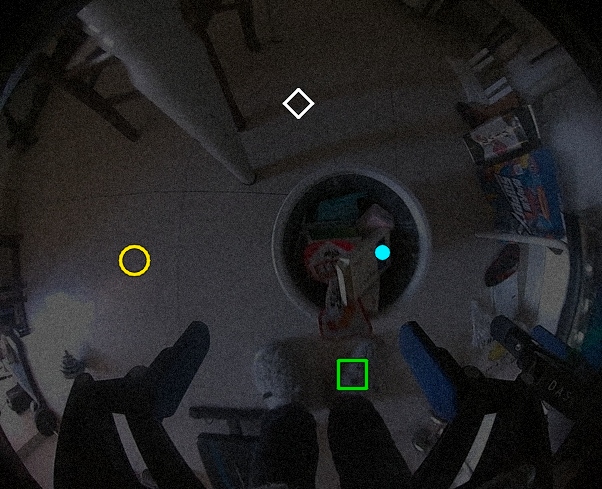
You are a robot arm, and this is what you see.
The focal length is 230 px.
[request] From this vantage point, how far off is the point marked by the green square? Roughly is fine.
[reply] 53 cm
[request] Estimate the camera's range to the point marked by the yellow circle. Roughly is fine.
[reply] 56 cm
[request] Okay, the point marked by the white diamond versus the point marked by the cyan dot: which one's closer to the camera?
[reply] the point marked by the cyan dot
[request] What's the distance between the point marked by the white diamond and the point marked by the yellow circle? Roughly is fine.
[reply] 68 cm
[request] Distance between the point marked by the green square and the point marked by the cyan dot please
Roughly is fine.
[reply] 36 cm
